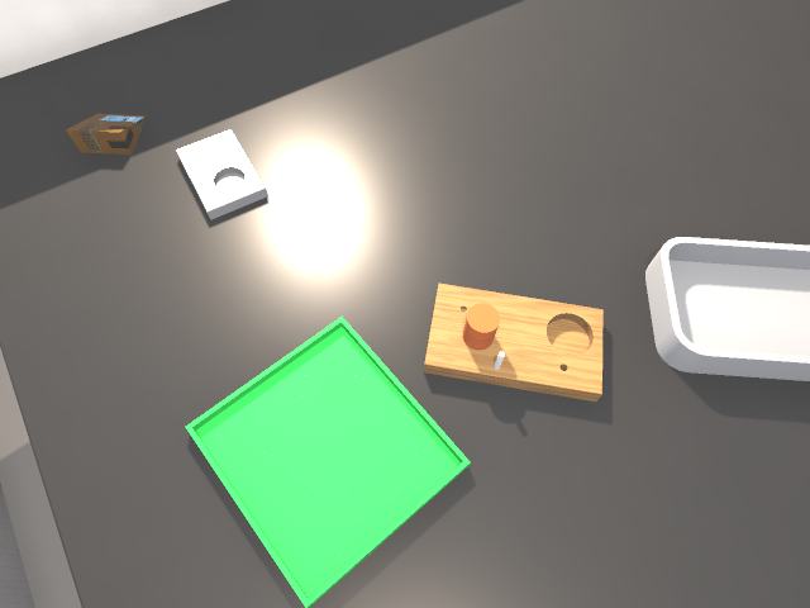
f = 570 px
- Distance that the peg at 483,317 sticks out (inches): 1.1
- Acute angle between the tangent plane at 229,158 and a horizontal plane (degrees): 0
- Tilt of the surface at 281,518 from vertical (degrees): 90
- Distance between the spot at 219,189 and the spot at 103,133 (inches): 4.6
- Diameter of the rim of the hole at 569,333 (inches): 1.4
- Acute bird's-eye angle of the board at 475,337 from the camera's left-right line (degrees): 10
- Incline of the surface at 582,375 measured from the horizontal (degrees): 0
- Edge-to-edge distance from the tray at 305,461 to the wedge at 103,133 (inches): 10.2
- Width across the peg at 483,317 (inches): 0.9
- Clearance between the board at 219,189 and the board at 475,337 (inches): 6.9
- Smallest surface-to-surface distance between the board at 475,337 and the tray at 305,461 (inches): 0.8
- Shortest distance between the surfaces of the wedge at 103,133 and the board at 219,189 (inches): 1.7
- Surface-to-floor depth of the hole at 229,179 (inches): 0.3
